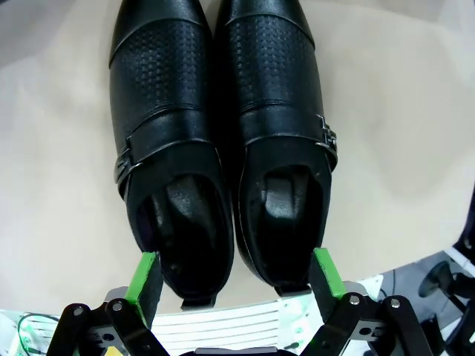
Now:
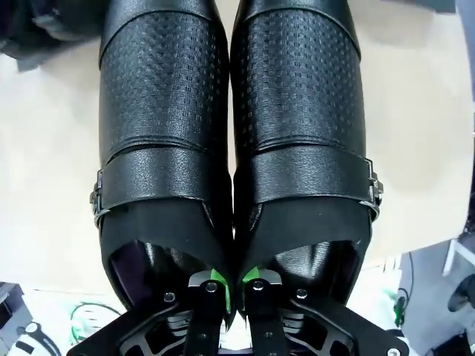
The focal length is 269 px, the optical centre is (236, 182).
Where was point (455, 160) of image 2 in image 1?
[462, 158]
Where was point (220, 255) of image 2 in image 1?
moved
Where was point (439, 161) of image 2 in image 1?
[445, 159]
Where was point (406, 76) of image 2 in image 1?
[417, 48]
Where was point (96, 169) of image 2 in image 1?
[2, 170]
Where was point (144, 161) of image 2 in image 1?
moved
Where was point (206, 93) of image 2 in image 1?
moved
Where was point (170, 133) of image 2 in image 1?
moved
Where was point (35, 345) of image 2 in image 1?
out of view
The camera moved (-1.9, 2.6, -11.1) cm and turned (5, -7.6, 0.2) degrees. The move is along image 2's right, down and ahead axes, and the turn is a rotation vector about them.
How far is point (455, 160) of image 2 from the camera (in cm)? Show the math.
Same point in image 1: (462, 158)
Lens distortion: too large to triangulate
Depth by eye ≈ 35.8 cm
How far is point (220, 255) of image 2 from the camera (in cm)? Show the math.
Same point in image 1: it moved, so can't triangulate
Depth by eye ≈ 10.9 cm
